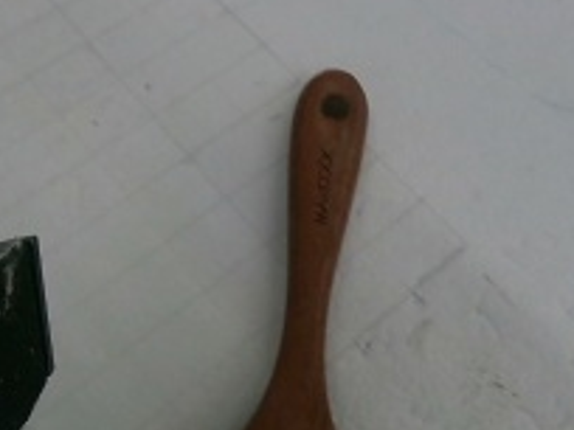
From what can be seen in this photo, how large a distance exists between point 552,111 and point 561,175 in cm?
2.5

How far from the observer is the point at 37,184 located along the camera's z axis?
18.8cm

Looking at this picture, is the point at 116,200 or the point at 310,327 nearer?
the point at 310,327

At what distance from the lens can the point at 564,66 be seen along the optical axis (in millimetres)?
225

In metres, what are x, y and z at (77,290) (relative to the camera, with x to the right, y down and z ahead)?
(-0.061, 0.022, 0.175)

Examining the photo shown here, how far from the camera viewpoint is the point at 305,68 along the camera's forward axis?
21.5 cm

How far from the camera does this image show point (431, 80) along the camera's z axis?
217 mm

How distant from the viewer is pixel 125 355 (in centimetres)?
16.8

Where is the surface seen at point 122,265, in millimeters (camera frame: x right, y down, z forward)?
(-49, 15, 179)

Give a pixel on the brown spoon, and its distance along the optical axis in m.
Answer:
(305,380), 0.156 m

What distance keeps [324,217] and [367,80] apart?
6.3 cm

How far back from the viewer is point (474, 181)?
0.661 feet

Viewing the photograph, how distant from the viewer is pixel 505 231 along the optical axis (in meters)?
0.20

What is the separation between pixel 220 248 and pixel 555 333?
10.2 centimetres

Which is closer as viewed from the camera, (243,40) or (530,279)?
(530,279)

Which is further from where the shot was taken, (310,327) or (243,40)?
(243,40)

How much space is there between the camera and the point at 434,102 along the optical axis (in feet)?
0.70

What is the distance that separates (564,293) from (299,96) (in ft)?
0.33
